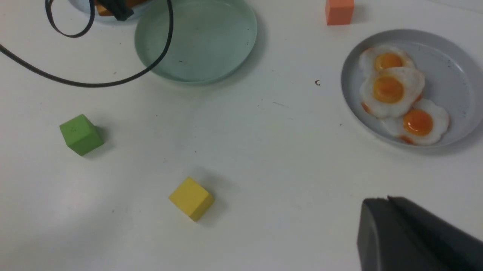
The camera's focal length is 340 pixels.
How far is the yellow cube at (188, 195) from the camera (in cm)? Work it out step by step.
True size ~ 4.4 cm
Edges: (178, 187), (205, 210)
Size in the image = sqrt((205 - 178)**2 + (210 - 187)**2) = 35 px
Depth = focal length * true size / size in the image = 340 * 4.4 / 35 = 42.7 cm
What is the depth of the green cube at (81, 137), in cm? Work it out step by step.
True size ~ 4.8 cm
Edges: (72, 118), (89, 151)
Size in the image = sqrt((89 - 72)**2 + (151 - 118)**2) = 37 px
Depth = focal length * true size / size in the image = 340 * 4.8 / 37 = 44.1 cm
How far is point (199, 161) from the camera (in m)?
0.453
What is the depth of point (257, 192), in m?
0.430
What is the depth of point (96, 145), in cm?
46.5
